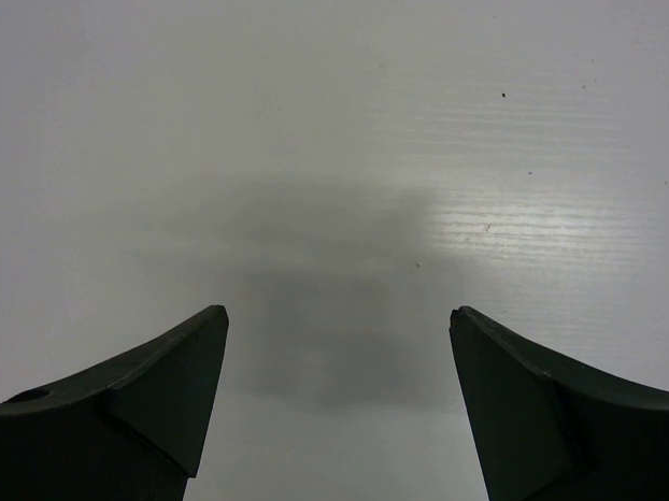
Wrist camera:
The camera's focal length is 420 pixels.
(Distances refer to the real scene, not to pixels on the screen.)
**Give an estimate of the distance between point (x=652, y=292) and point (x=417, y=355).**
Approximately 122 mm.

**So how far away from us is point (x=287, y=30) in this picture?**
231 mm, roughly.

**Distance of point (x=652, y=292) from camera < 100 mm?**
no

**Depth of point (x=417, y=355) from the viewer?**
I'd say 228 mm.

